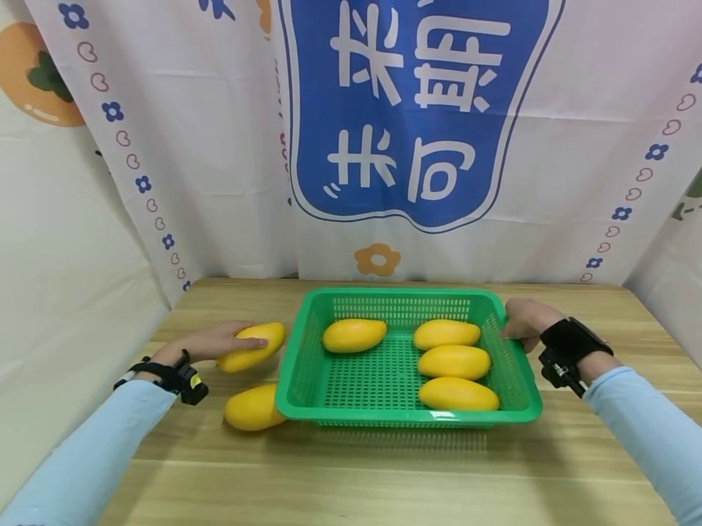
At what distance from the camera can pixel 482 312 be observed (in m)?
0.623

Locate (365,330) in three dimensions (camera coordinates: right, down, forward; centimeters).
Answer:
(2.6, 13.4, 62.2)

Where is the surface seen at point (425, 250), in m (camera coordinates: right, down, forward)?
(0.162, -0.029, 0.759)

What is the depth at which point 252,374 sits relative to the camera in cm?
61.2

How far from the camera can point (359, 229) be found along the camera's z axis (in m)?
0.725

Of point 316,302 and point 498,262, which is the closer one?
point 316,302

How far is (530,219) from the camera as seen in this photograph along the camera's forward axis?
2.302 feet

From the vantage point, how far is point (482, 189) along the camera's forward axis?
2.169ft

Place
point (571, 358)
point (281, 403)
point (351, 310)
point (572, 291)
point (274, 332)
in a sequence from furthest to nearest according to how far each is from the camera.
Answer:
point (572, 291) → point (351, 310) → point (274, 332) → point (281, 403) → point (571, 358)

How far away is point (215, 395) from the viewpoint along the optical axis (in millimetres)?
588

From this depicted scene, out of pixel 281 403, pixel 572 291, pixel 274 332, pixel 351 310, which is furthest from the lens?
pixel 572 291

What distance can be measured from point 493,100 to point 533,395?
19.34 inches

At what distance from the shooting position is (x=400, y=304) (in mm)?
644

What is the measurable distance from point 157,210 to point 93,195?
0.133 m

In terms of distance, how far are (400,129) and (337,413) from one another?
18.74 inches

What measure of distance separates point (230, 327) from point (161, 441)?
203 mm

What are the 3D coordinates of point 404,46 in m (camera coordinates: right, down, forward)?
(0.075, -0.340, 0.493)

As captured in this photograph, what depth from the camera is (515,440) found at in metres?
0.498

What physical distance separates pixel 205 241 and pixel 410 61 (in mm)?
557

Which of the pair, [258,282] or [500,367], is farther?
[258,282]

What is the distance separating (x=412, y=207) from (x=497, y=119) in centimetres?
22.3

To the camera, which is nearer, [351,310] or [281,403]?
[281,403]

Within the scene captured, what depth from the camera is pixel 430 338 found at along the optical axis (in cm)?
60.6
